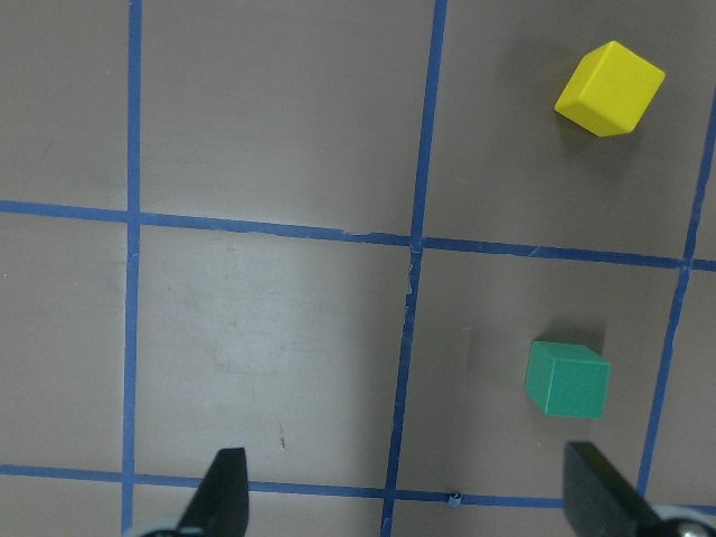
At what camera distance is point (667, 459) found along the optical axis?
1.608 ft

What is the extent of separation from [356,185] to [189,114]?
147 mm

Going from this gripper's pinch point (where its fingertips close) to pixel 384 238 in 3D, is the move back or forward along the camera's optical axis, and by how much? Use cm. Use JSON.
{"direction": "forward", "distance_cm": 28.6}

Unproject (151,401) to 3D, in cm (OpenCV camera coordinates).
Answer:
(-18.7, 11.6, 46.3)

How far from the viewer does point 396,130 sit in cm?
43.1

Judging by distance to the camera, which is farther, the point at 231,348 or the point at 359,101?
the point at 231,348

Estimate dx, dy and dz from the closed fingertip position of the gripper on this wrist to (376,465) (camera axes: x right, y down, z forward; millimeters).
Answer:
(2, 124, 321)

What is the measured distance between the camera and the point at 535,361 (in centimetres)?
45.5

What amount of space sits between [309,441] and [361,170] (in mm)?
248

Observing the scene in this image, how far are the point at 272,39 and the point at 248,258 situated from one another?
17.9 centimetres

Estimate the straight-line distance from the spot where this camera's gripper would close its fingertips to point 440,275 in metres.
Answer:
0.303

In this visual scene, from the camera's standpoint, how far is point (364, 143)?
1.417 feet

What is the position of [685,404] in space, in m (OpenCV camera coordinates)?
(0.302, 0.125, 0.482)

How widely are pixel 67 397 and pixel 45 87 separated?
0.864ft

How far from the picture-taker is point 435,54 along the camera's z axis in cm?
42.2

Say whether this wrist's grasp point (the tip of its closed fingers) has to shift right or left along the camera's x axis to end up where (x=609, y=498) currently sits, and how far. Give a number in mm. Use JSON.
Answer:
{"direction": "right", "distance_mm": 44}

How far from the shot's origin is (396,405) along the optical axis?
472 millimetres

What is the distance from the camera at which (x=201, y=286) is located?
0.447m

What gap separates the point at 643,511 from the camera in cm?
11.0

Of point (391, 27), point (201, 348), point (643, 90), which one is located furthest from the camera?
point (201, 348)

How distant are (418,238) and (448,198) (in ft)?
0.138

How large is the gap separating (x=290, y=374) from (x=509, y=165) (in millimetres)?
263

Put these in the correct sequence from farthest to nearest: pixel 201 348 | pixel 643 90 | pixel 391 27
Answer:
pixel 201 348 → pixel 391 27 → pixel 643 90

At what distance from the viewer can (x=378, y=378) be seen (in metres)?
0.467

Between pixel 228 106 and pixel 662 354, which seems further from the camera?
pixel 662 354

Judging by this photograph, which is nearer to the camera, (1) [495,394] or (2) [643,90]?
(2) [643,90]

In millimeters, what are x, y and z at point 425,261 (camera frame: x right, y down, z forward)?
(56, -8, 450)
